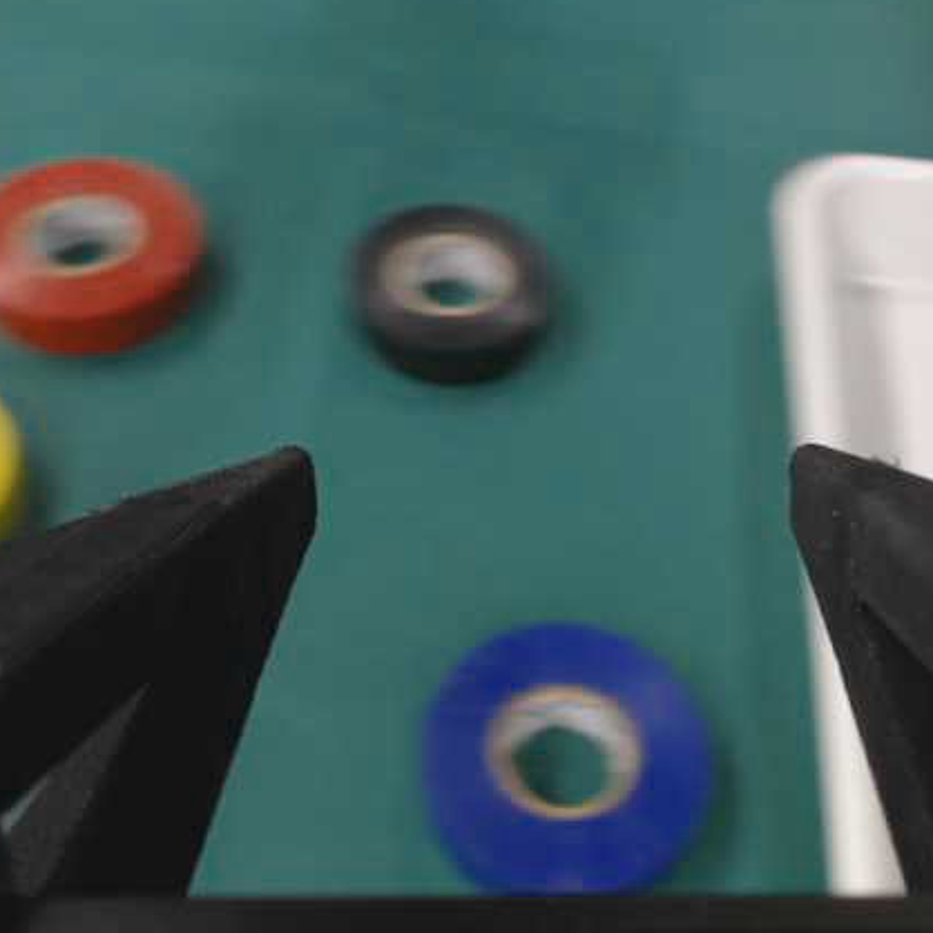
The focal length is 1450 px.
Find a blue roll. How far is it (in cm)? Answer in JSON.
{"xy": [516, 842], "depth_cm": 34.8}
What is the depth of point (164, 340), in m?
0.463
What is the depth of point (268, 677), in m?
0.390
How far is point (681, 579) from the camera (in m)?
0.422
